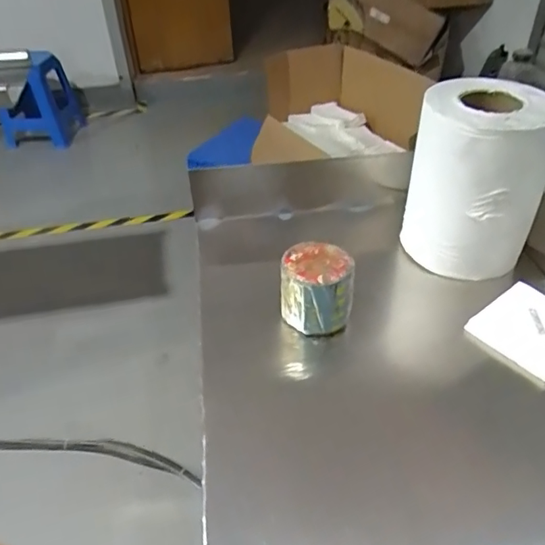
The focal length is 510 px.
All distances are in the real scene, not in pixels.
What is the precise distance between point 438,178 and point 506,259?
0.16 m

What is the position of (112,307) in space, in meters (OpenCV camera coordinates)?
(-0.610, 0.131, 1.969)

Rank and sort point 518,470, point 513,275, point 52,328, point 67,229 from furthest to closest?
point 67,229 → point 52,328 → point 518,470 → point 513,275

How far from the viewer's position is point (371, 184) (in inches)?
33.38

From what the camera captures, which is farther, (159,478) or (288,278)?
(159,478)

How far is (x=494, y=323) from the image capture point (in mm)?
653

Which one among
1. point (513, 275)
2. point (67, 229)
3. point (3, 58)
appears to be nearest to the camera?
point (513, 275)

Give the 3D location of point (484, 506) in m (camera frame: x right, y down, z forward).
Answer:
(0.357, 0.394, 0.857)

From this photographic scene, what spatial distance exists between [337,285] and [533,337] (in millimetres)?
261

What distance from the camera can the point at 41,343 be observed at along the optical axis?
193.0 cm

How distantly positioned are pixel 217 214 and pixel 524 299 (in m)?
0.48

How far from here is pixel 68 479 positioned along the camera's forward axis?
1.48 metres

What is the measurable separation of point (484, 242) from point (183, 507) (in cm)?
109.9

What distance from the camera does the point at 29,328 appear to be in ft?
6.30

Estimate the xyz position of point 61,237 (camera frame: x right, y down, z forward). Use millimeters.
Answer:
(-997, -164, 2449)

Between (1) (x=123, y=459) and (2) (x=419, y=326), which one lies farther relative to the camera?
(1) (x=123, y=459)

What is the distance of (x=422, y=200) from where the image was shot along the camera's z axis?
2.431ft

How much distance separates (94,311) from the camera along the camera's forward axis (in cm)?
196.9

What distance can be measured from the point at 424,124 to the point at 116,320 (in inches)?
59.26

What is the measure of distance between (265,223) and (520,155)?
0.42 m

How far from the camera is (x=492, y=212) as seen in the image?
2.160 feet

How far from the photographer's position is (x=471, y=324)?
659mm
